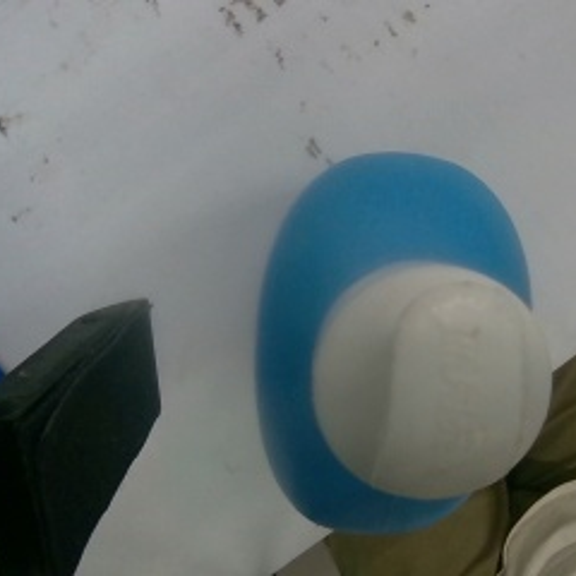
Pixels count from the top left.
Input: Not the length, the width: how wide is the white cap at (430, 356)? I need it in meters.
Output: Best guess: 0.03 m.
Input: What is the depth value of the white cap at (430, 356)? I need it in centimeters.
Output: I'd estimate 6 cm.
